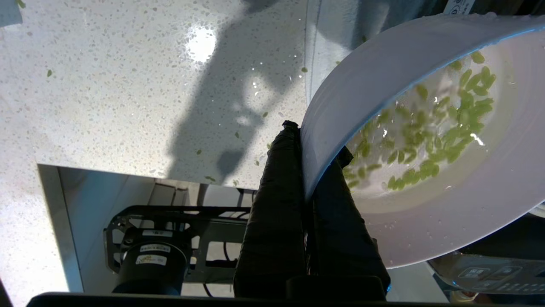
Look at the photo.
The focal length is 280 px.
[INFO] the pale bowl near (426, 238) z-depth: 167 millimetres
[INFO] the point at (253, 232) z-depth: 80 millimetres
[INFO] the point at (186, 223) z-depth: 411 millimetres
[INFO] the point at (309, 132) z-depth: 115 millimetres
